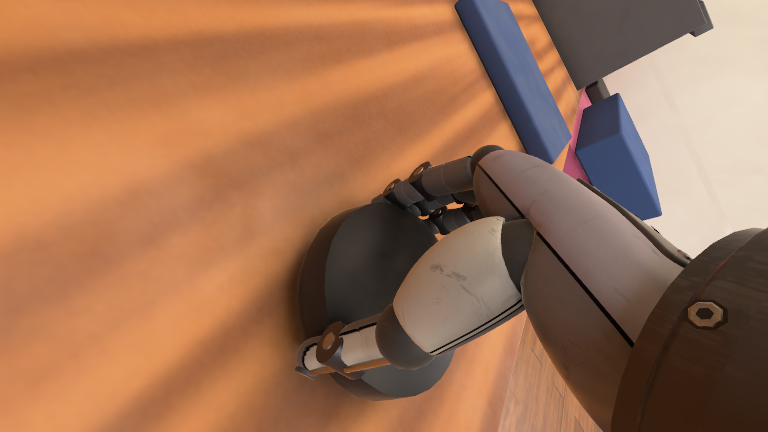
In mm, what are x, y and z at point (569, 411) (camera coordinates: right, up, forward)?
(1045, -1101, 1911)

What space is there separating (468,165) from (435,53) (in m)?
0.242

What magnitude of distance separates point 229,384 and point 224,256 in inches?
1.79

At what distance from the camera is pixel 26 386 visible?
0.284 feet

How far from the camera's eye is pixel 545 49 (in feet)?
2.322

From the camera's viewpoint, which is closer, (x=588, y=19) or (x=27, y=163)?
(x=27, y=163)

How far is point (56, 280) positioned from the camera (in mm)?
96

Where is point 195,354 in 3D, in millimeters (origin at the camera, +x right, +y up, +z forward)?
(-63, -47, 114)

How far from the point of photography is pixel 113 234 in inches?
4.28

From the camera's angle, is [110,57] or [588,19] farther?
[588,19]

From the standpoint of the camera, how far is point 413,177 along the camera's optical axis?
0.154 meters

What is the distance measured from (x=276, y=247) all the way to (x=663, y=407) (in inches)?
5.24

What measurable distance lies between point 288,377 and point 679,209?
166.1 cm

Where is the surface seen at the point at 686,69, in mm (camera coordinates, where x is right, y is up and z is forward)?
(980, 475, 1100)

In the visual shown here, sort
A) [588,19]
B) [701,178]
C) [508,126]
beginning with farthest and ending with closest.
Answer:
1. [701,178]
2. [588,19]
3. [508,126]

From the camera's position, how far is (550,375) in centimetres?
188.8

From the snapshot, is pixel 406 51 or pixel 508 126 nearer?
pixel 406 51

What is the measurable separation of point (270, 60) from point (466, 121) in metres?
0.201

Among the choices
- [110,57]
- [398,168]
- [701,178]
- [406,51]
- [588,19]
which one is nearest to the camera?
[110,57]

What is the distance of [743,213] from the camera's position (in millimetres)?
1215

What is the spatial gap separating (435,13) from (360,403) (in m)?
0.363

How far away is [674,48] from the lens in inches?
42.86

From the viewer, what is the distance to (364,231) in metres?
0.142
